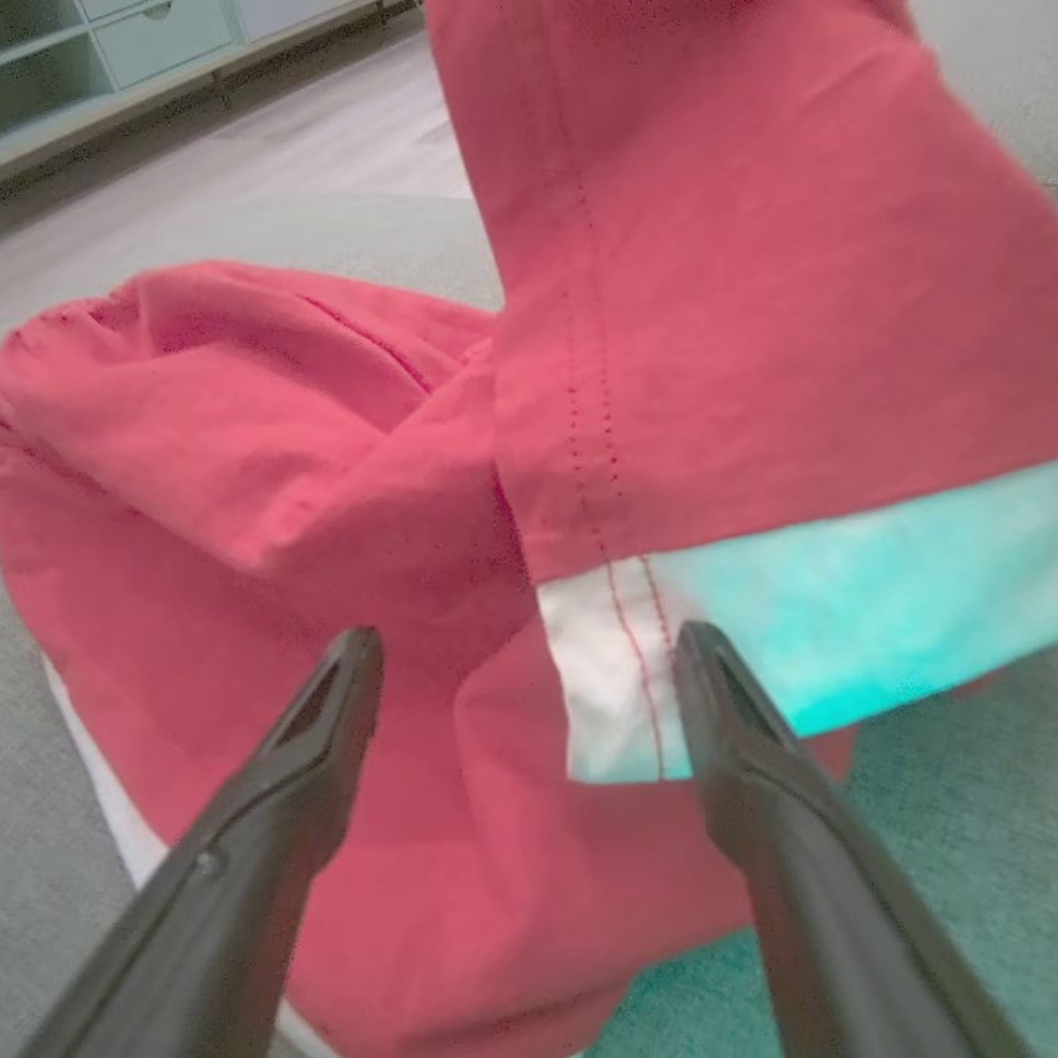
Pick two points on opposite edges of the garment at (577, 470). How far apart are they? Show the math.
Physical span ~ 18.6 cm
Edges: (141, 814), (994, 144)
Span in the image = sqrt((994 - 141)**2 + (814 - 144)**2) = 1085 px
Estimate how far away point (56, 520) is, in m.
0.185
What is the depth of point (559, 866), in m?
0.109
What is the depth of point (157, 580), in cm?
17.5
